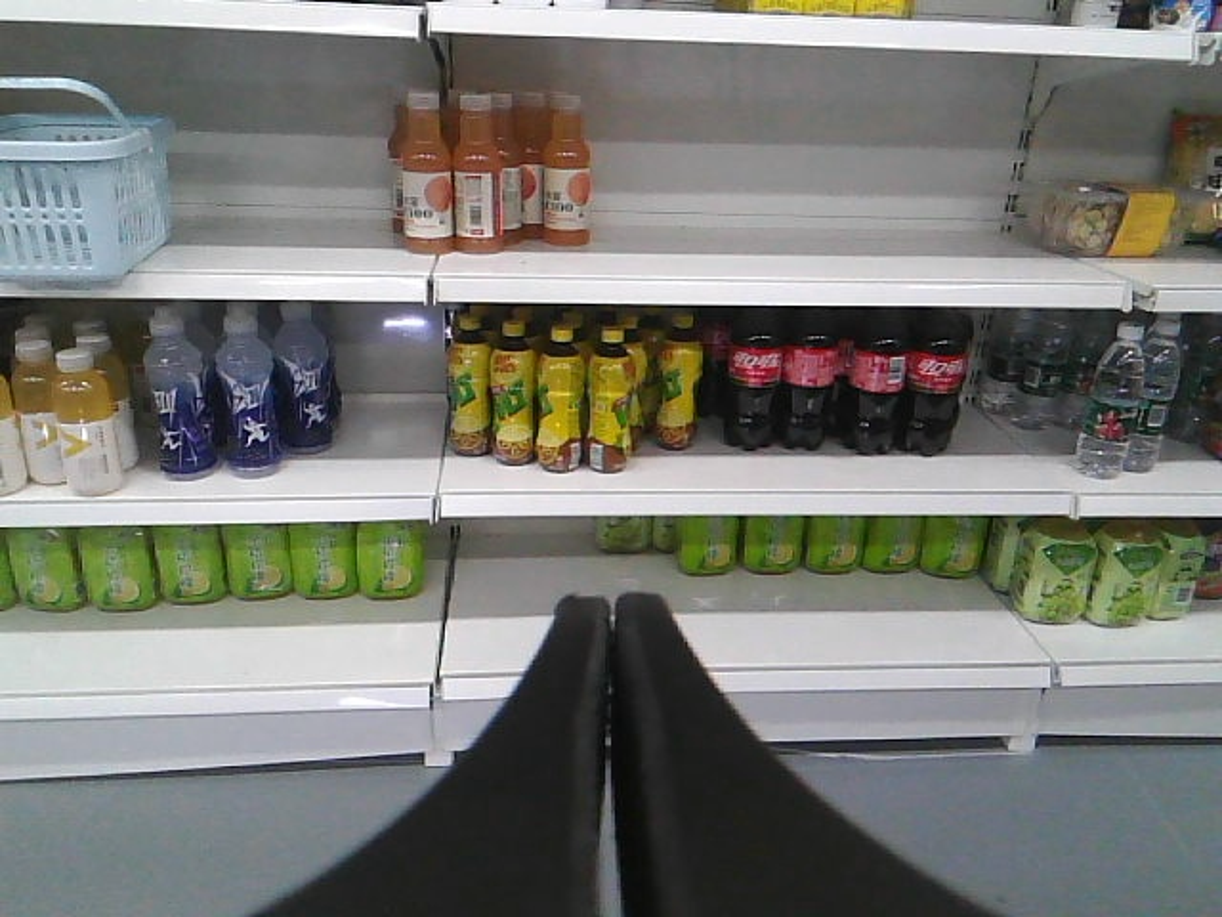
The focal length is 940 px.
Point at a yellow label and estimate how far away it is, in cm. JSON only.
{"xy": [1148, 214], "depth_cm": 132.9}
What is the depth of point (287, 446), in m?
1.20
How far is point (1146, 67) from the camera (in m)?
1.44
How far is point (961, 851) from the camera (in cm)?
128.7
